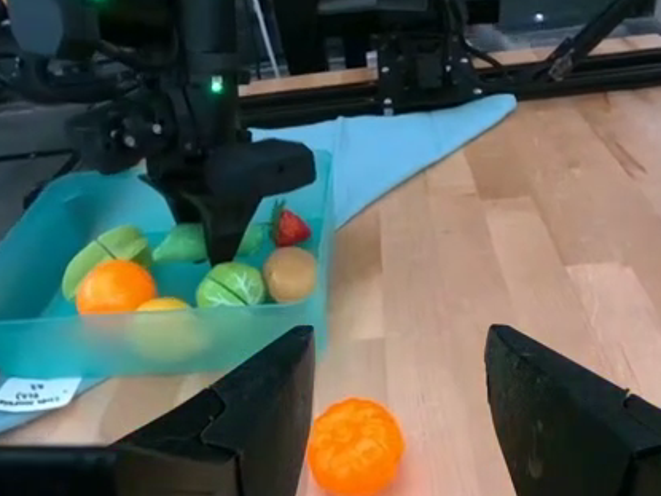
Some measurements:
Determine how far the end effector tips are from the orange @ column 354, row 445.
About 16.4cm.
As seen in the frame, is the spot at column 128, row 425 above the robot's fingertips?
No.
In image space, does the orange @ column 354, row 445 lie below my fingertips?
Yes.
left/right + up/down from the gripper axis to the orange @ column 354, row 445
Left by 1.2cm, then down by 11.9cm.
